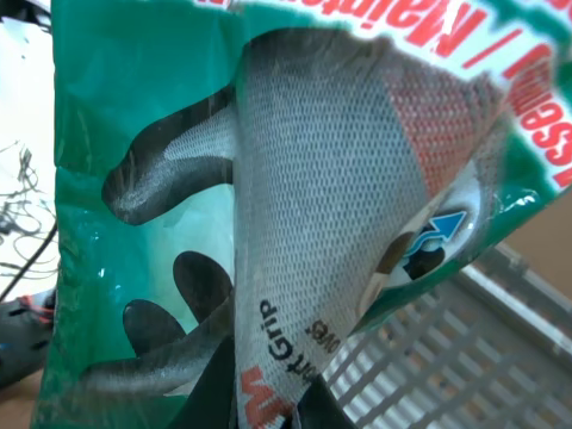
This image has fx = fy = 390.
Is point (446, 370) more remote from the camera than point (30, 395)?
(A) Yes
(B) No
A
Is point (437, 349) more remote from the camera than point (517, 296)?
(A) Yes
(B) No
B
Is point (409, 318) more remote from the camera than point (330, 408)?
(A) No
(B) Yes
B
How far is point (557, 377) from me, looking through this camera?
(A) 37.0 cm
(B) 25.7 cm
A
